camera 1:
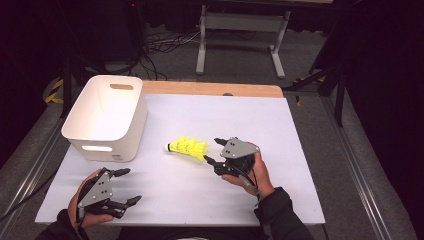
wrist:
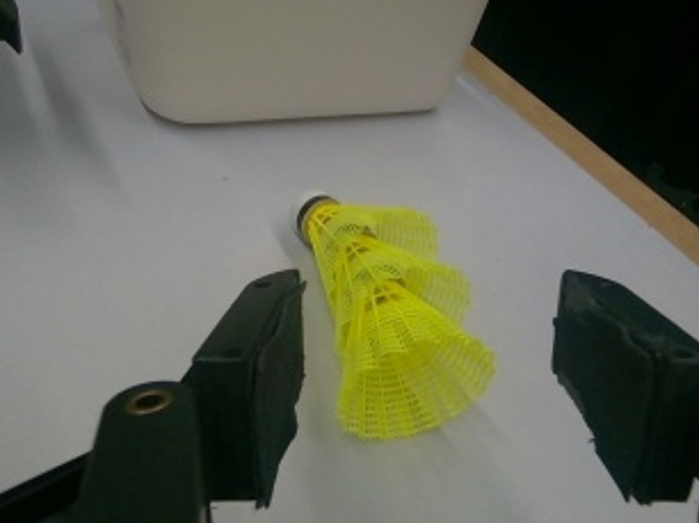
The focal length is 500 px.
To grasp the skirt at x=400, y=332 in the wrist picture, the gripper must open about 6.3cm.
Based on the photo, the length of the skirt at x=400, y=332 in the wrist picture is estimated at 10.4cm.
